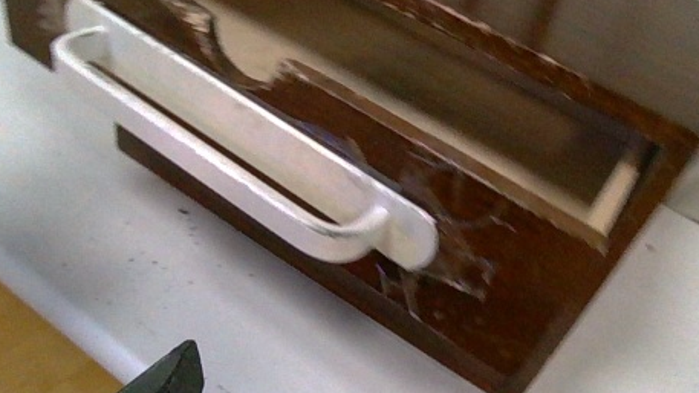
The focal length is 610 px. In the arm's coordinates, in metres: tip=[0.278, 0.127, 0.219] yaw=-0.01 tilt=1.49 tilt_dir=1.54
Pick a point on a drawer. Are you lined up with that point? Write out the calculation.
Drawer: at (531, 295)
Where the gripper would land if it went straight down: below the image
Offset right in the image ≈ 0.061 m
Offset up in the image ≈ 0.101 m
Image right, in the arm's axes = (cos(yaw), sin(yaw)) = (cos(-0.01), sin(-0.01)) = (1.000, -0.010)
Image up, in the arm's axes = (-sin(yaw), cos(yaw)) = (0.010, 1.000)
Move = offset right * image right + offset up * image up = 0.061 * (1.000, -0.010) + 0.101 * (0.010, 1.000) = (0.062, 0.100) m
Target = tip + move = (0.278, 0.127) + (0.062, 0.100) = (0.340, 0.227) m
Distance to move = sqrt(0.062^2 + 0.100^2) = 0.118 m
Lined up (within 0.02 m)? 0.118 >= 0.02, so no
